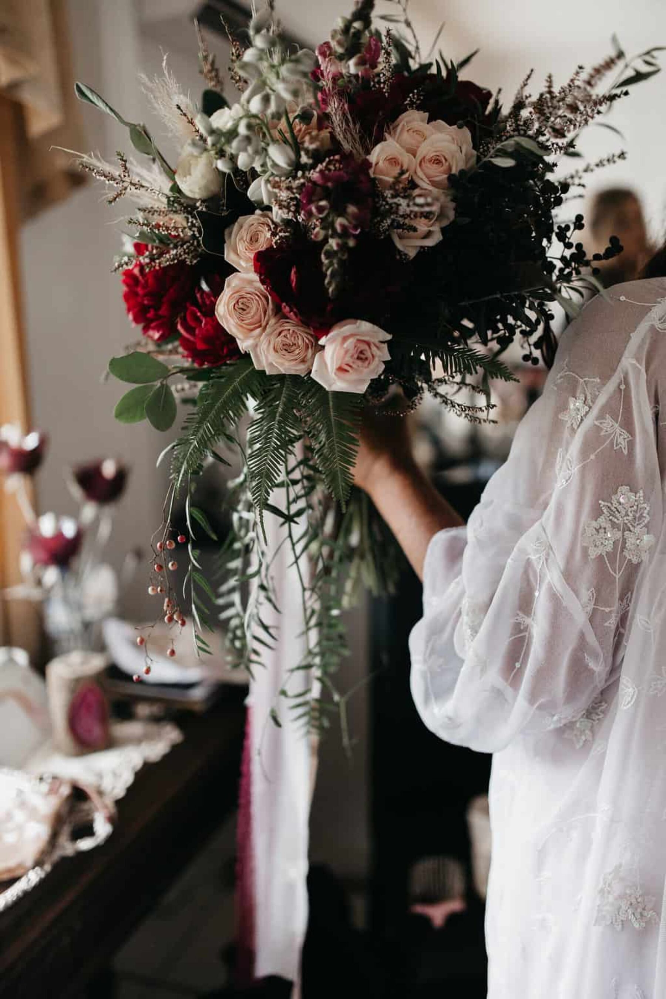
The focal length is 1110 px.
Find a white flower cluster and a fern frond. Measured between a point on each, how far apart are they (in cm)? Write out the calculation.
White flower cluster: at (250, 122), depth ≈ 105.2 cm
Fern frond: at (273, 437), depth ≈ 109.5 cm
Offset across the image ≈ 29.9 cm
Depth offset = 109.5 - 105.2 = 4.3 cm
Straight-line distance = sqrt(offset across the image^2 + depth offset^2) = sqrt(29.9^2 + 4.3^2) = 30.2 cm
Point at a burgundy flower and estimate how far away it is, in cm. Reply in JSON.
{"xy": [310, 291], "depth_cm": 106.6}
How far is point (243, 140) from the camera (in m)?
1.04
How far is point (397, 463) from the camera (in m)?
1.31
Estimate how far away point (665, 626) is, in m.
1.06
